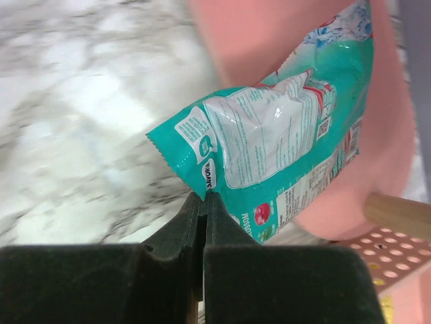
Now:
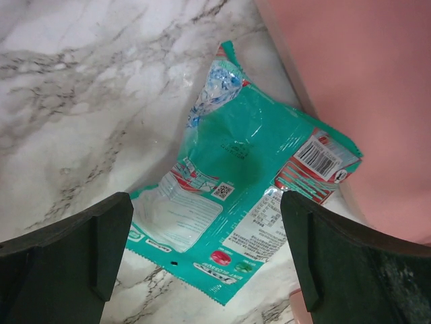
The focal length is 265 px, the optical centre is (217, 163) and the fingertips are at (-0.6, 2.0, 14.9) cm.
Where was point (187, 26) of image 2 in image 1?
[114, 8]
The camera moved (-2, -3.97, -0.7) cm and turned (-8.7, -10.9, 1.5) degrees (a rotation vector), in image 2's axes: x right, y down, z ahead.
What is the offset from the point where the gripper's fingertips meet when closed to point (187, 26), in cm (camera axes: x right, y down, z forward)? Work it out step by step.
Match in image 1: (114, 8)
Lens distortion: small
Without the rotation = (114, 8) rotated by (8.7, 10.9, -1.5) degrees = (156, -38)
Disparity in y = -38 - 26 = -64 px
Pixels from centre = -38 - 163 = -201 px
Depth = (focal length × move down - pixels from centre × move ahead) / disparity = (265 × (-3.97) - (-201) × (-0.7)) / (-64) = (-1052.05 - 140.7) / (-64) = -1192.75 / (-64) = 18.6 cm
Right of the camera = (x - centre x) × depth / focal length = (187 - 217) × 18.6 / 265 = -2.1 cm
Down from the camera = (y - centre y) × depth / focal length = (26 - 163) × 18.6 / 265 = -9.6 cm
From the fingertips = (right, down, depth) - fingertips = (-2.1, -9.6, 18.6) - (-0.6, 2.0, 14.9) = (-1.5, -11.6, 3.7) cm
If I closed now, would that point be between the fingertips? no
